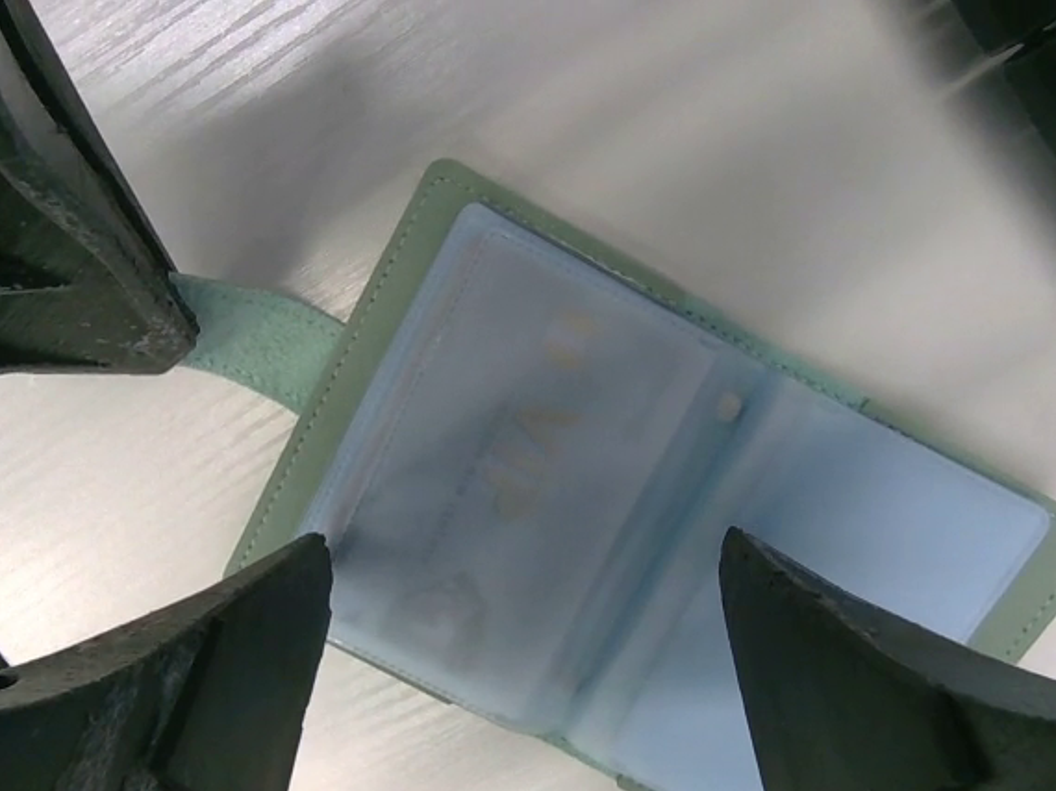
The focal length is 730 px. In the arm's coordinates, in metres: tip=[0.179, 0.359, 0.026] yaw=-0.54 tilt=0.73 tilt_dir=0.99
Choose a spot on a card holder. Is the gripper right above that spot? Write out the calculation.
Card holder: pixel (656, 517)
Where the gripper would land: (525, 541)
Gap right in the picture: about 0.027 m
Gap up in the picture: about 0.006 m
Picture right, in the arm's axes = (cos(yaw), sin(yaw)) = (cos(-0.54), sin(-0.54)) = (0.858, -0.514)
Picture up, in the arm's axes = (-sin(yaw), cos(yaw)) = (0.514, 0.858)
Move = gap right * picture right + gap up * picture up = 0.027 * (0.858, -0.514) + 0.006 * (0.514, 0.858) = (0.026, -0.009) m
Goal = tip + move = (0.179, 0.359) + (0.026, -0.009) = (0.205, 0.350) m
Length of the move = sqrt(0.026^2 + (-0.009)^2) = 0.028 m
Lined up (within 0.02 m)? 0.028 >= 0.02, so no
